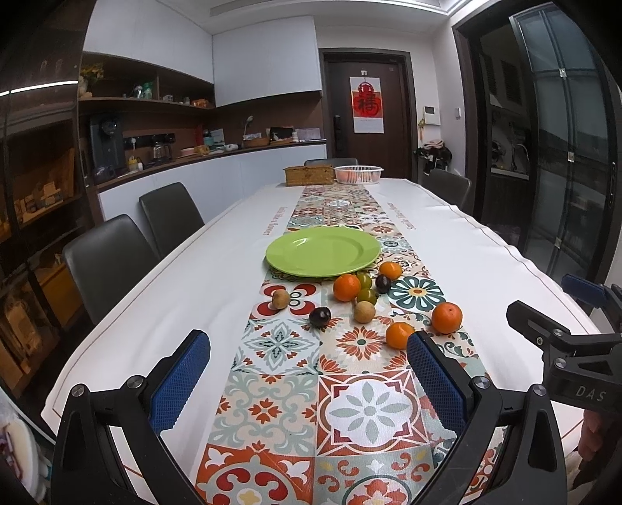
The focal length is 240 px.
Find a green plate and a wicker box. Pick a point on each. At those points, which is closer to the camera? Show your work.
Green plate: at (318, 251), depth ≈ 47.7 cm
Wicker box: at (322, 174), depth ≈ 117.2 cm
Compare the depths: 47.7 < 117.2
Closer to the camera: green plate
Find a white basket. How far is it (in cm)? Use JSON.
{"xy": [348, 174], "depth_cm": 114.0}
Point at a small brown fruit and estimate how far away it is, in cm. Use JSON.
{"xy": [279, 297], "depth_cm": 32.3}
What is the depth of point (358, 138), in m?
2.29
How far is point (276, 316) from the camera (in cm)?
31.8
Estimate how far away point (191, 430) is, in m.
0.17
